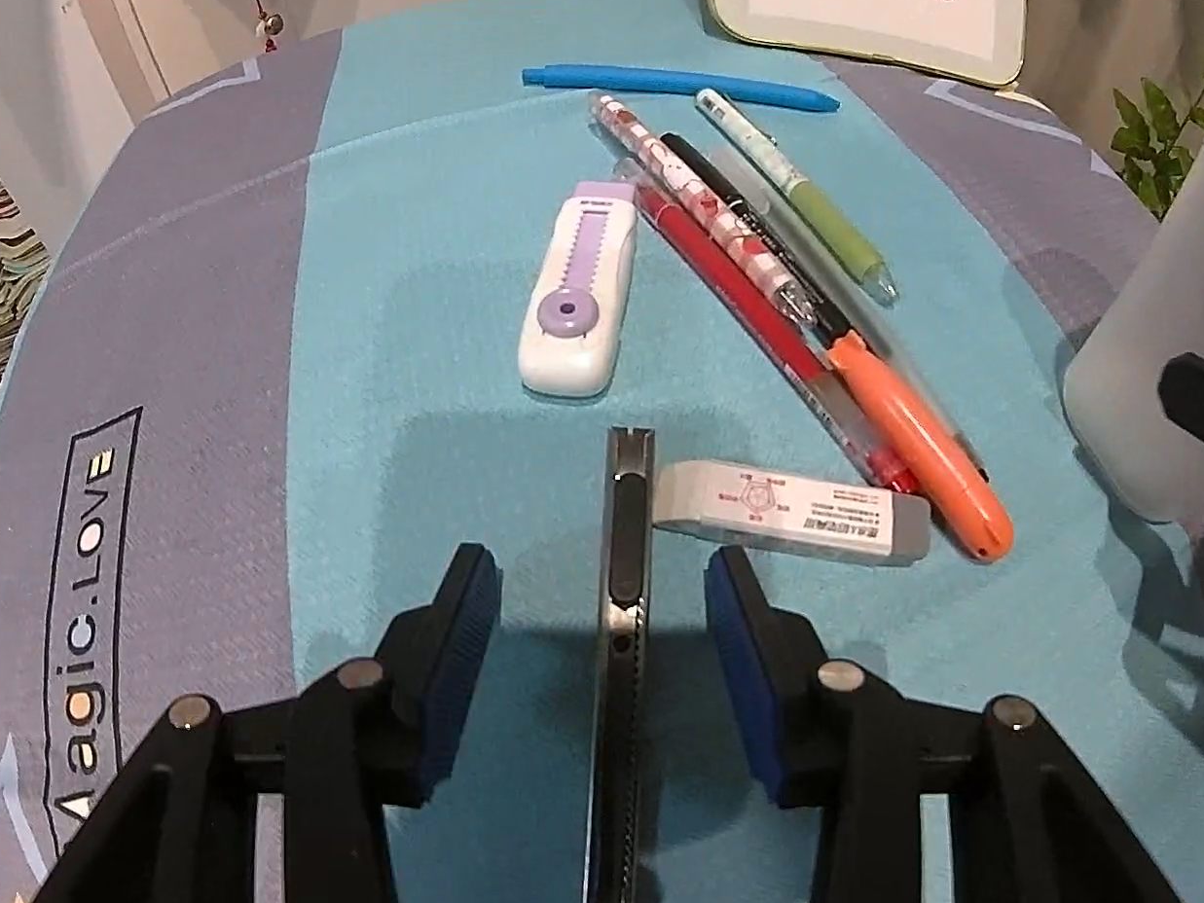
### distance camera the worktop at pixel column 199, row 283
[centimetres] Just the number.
18.7

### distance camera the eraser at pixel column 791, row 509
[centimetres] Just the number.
12.6

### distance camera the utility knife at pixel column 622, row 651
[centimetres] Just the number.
11.4

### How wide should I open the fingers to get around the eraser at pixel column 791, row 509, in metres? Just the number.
0.017

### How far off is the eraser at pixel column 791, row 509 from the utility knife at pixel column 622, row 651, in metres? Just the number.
0.048

